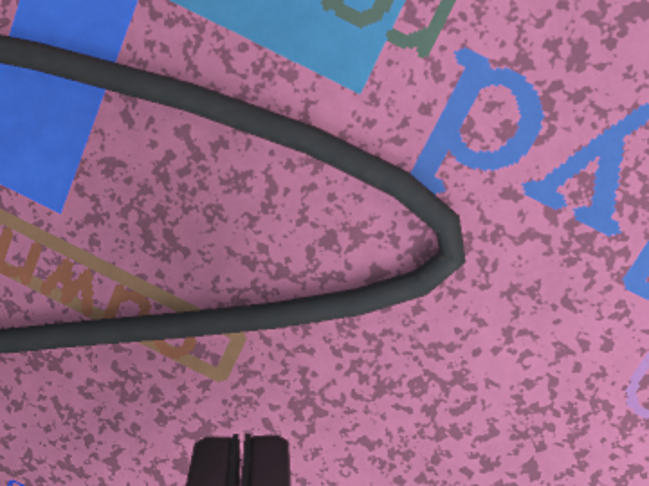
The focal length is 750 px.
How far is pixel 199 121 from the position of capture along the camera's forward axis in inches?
5.19

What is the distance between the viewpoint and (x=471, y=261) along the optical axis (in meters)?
0.132

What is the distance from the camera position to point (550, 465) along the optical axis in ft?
0.456

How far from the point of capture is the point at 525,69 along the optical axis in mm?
123

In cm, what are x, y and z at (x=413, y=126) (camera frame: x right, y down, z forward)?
(1.5, -2.0, 12.7)

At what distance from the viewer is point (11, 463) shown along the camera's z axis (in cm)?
15.5

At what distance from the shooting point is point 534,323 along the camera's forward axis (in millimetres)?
133

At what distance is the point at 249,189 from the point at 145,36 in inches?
1.25

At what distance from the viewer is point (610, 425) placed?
0.136 metres

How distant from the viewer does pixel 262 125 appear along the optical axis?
0.126 metres

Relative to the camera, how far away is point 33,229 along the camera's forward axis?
14.1cm

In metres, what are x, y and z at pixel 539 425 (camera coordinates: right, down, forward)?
(0.040, 0.034, 0.137)

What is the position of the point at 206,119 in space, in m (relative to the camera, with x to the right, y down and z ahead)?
(-0.021, -0.022, 0.132)
